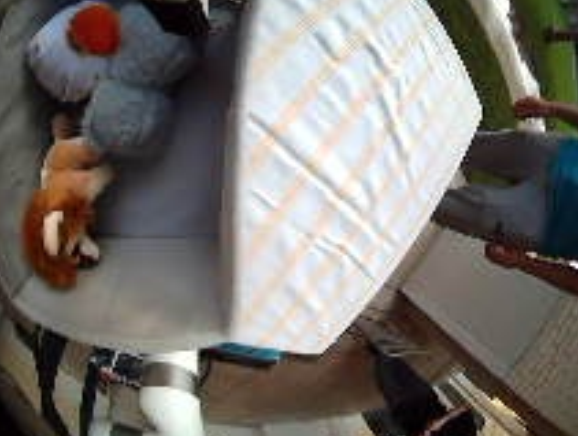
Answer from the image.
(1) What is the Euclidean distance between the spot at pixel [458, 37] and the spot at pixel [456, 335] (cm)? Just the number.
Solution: 228.2
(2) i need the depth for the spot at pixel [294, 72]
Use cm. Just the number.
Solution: 21.3
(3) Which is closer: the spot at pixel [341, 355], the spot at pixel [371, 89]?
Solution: spot at pixel [371, 89]
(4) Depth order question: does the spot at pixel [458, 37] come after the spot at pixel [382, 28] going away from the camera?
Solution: Yes.
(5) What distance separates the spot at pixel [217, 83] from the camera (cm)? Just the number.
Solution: 19.0
